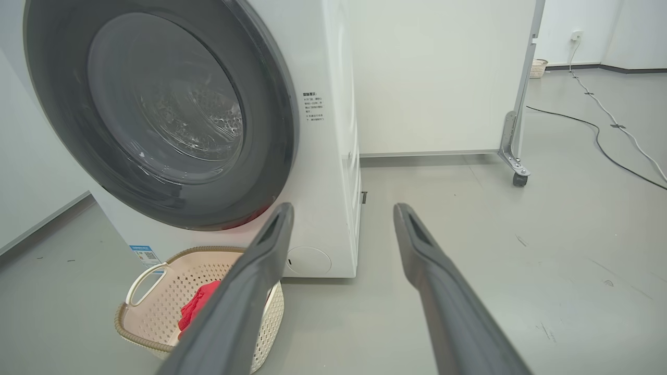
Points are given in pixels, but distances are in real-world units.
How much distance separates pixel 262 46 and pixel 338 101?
0.138 metres

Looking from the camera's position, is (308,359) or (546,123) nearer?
(308,359)

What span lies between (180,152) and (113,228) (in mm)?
791

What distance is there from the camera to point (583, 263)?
59.8 centimetres

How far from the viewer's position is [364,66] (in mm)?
930

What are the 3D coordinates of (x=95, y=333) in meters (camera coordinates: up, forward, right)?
(-0.314, 0.604, -0.596)

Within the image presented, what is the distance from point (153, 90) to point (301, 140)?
0.291 meters

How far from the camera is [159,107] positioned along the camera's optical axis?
47.5cm

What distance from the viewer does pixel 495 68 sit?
870mm

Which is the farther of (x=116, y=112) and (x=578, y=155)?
(x=578, y=155)

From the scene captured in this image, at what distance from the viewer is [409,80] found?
3.061ft

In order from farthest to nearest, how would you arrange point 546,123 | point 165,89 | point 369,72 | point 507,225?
point 546,123 > point 369,72 > point 507,225 > point 165,89

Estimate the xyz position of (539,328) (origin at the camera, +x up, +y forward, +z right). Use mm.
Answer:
(-242, 491, 411)

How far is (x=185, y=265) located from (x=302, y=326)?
317 millimetres

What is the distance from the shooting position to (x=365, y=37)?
878 mm

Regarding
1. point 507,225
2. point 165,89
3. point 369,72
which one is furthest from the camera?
point 369,72

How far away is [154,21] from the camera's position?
0.356 m

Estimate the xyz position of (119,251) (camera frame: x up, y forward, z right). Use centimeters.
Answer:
(-15.5, 87.7, -76.0)

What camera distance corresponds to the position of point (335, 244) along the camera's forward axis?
22.51 inches

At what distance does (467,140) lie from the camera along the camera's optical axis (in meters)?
1.021

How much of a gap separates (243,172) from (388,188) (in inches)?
26.68

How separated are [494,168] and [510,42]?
0.452 meters

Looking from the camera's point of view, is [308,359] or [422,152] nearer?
[308,359]
